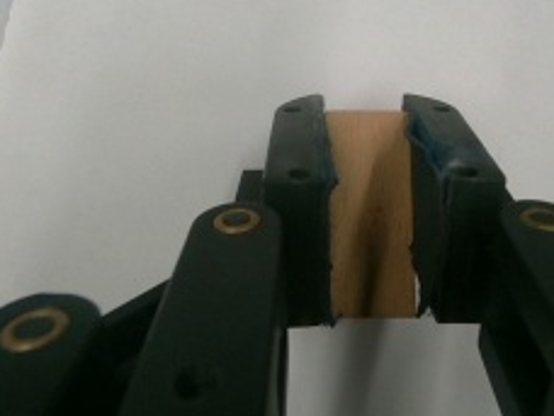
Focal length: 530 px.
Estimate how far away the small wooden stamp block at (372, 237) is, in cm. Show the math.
True span ≈ 3.9 cm
Edges: (369, 109), (374, 316)
Span in the image = √((374 - 369)² + (316 - 109)²) = 207 px
Depth = focal length × true span / span in the image = 530 × 3.9 / 207 = 10.0 cm
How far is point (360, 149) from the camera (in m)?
0.10
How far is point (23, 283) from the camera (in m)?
0.11
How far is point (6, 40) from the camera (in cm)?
11.5
